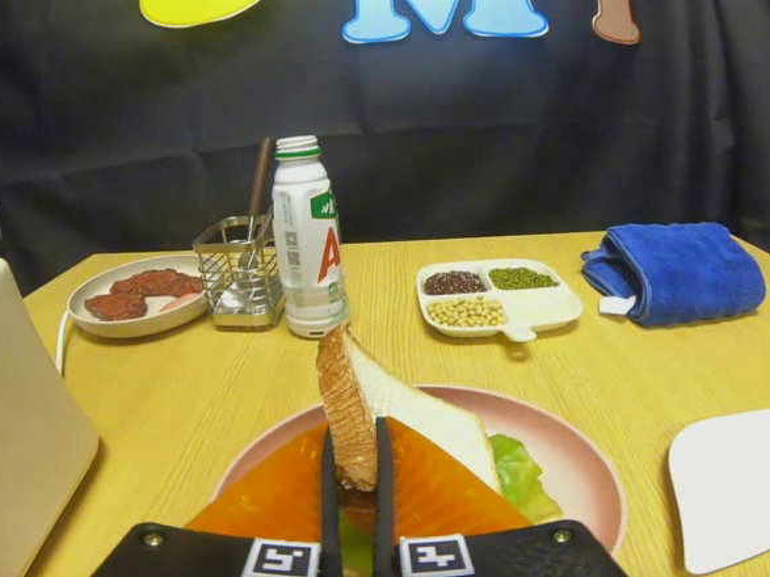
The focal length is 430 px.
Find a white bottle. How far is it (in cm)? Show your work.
Location: (307, 238)
Endpoints: (274, 241), (338, 233)
Size in the image = sqrt((338 - 274)^2 + (241 - 233)^2) = 64 px
Real size: about 5.8 cm
Distance from the camera = focal length * real size / size in the image = 430 * 5.8 / 64 = 39.0 cm
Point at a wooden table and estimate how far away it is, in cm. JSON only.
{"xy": [165, 400], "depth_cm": 32.5}
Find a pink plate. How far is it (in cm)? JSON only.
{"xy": [579, 466], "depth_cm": 19.9}
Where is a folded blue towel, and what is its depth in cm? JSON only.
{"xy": [676, 273], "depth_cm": 35.3}
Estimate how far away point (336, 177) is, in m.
0.744
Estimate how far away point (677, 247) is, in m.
0.383
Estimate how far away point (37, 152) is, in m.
0.706
